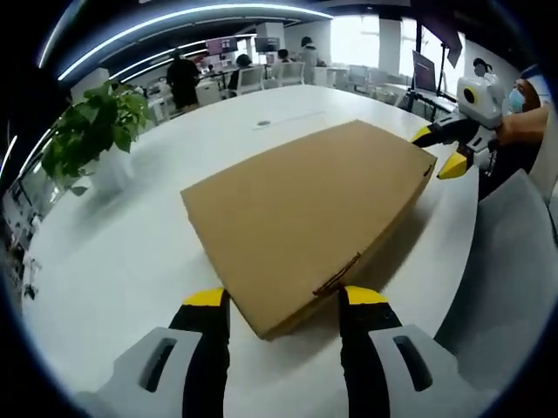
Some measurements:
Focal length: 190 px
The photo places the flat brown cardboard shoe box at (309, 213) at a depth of 13.5 cm.
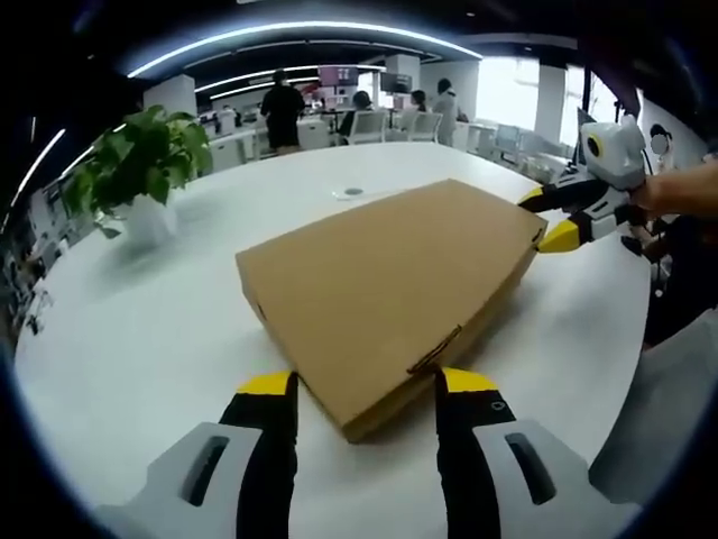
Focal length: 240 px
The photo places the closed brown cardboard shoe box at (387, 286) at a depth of 13.7 cm.
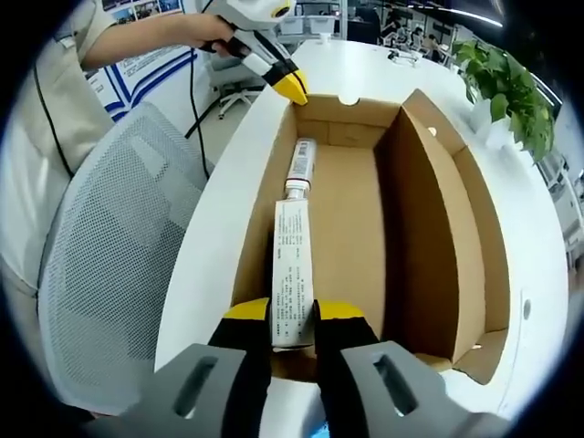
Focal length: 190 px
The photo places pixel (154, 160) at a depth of 21.0 cm.
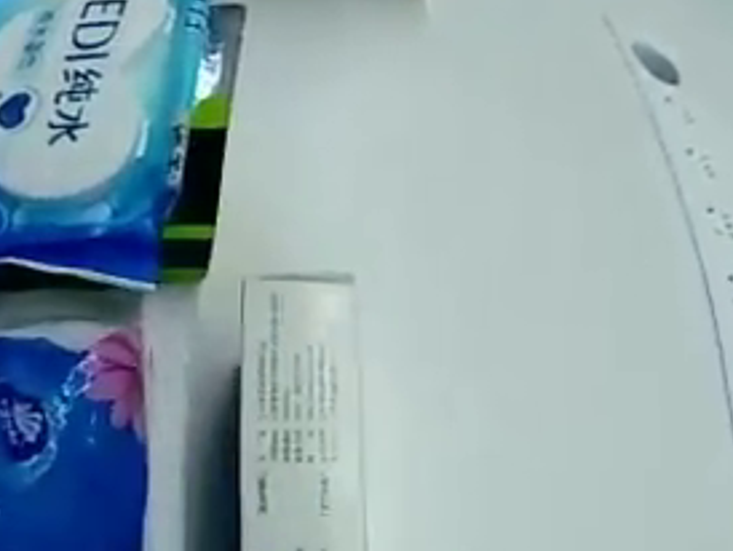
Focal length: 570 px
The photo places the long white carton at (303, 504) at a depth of 11.4 cm.
